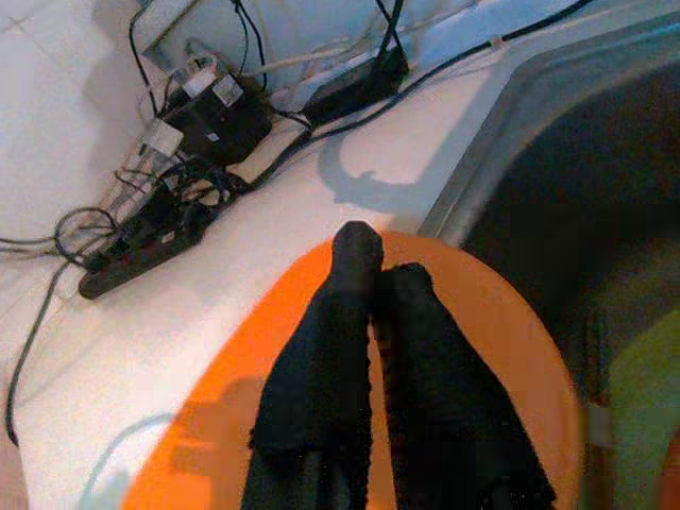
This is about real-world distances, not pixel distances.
the spot at pixel (411,30) → the spot at pixel (173,244) length = 37 centimetres.
depth separation the spot at pixel (91,436) to the spot at pixel (270,24) = 18 centimetres.
the spot at pixel (411,30)/the spot at pixel (606,254) farther from lens = The spot at pixel (411,30).
the spot at pixel (606,254) to the spot at pixel (91,436) dist = 46 centimetres.
point-to-point distance the spot at pixel (336,245)–the spot at pixel (270,24) = 54 centimetres.
viewer distance to the spot at pixel (261,237) = 43 centimetres.
depth order the spot at pixel (173,244) vs the spot at pixel (336,245) - farther = The spot at pixel (173,244).
